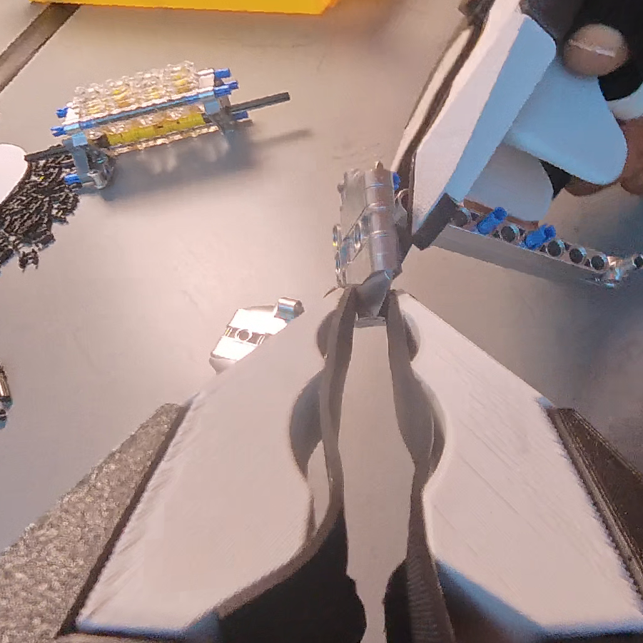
farther one between the spot at <99, 622> and the spot at <271, 421>:
spot at <271, 421>
the spot at <472, 634> depth (from camera) (centimetres):
6.6
farther target (the spot at <283, 549>, the spot at <567, 218>):
spot at <567, 218>
the spot at <23, 612> camera range (centimetres):
6.7
depth reading for the spot at <213, 373> (centimetres):
25.1
